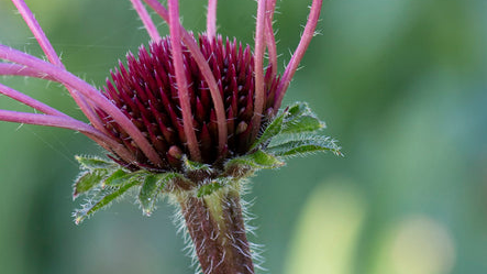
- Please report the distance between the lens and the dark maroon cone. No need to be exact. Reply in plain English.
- Somewhere near 198 millimetres.
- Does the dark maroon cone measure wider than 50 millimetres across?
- no
